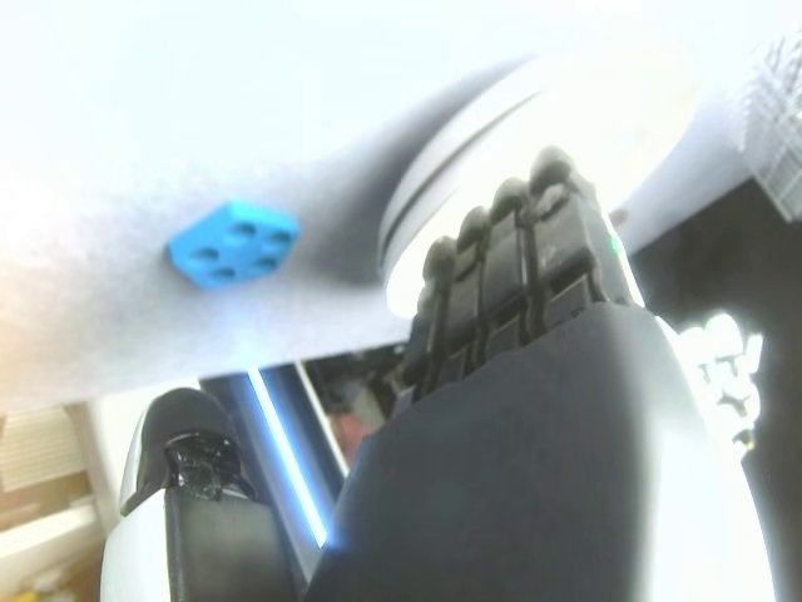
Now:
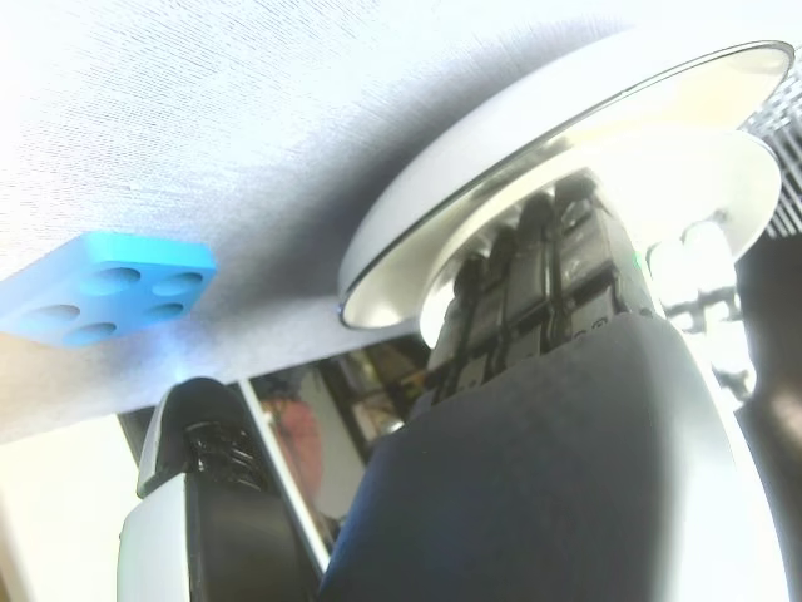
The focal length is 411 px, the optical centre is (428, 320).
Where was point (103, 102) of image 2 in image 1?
[252, 120]
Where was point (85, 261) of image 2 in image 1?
[229, 217]
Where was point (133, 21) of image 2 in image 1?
[271, 78]
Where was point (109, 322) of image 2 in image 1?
[233, 268]
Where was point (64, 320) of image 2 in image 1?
[209, 263]
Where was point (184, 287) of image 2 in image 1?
[279, 246]
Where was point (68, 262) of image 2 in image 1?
[219, 219]
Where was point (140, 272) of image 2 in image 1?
[256, 229]
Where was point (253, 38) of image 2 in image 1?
[326, 82]
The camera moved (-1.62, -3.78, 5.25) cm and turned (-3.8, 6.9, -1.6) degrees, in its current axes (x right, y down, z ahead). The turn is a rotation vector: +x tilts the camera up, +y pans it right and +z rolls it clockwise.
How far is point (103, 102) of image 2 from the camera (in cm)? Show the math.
Match in image 1: (252, 120)
Lens distortion: small
Corrected for the turn = (252, 120) rotated by (3.8, -6.9, 1.6) degrees = (189, 65)
Shift in x = 189 - 103 = 86 px
Pixels from centre = 189 - 428 = -239 px
Depth = (focal length * move right - pixels from centre * move ahead) / shift = (411 * (-1.62) - (-239) * 5.25) / 86 = (-665.82 - (-1254.75)) / 86 = 588.93 / 86 = 6.8 cm
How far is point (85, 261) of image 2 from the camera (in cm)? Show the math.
Match in image 1: (229, 217)
Lens distortion: small
Corrected for the turn = (229, 217) rotated by (3.8, -6.9, 1.6) degrees = (163, 172)
Shift in y = 172 - 261 = -89 px
Pixels from centre = 172 - 320 = -148 px
Depth = (focal length * move down - pixels from centre * move ahead) / shift = (411 * (-3.78) - (-148) * 5.25) / (-89) = (-1553.58 - (-777)) / (-89) = -776.58 / (-89) = 8.7 cm
